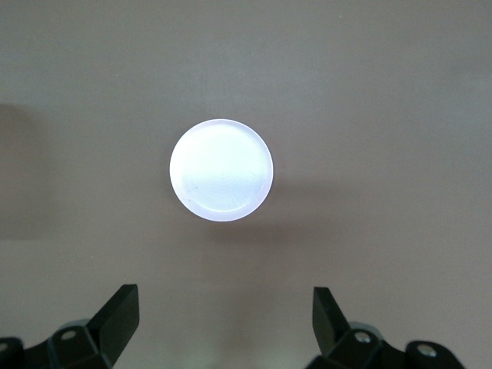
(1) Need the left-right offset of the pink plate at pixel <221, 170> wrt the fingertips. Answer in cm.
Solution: left by 3.4
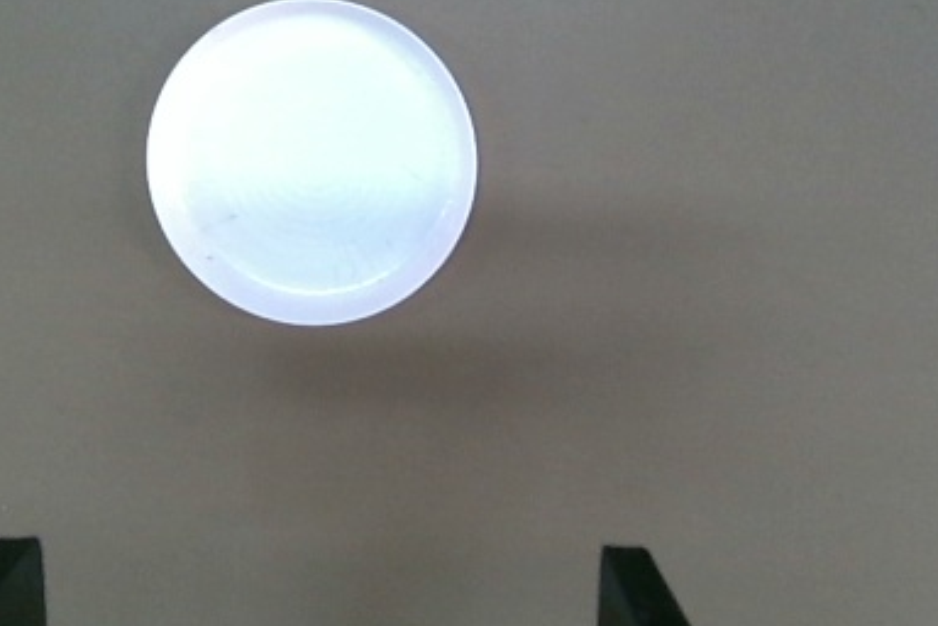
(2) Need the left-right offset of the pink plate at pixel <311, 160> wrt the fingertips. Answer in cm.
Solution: left by 3.2
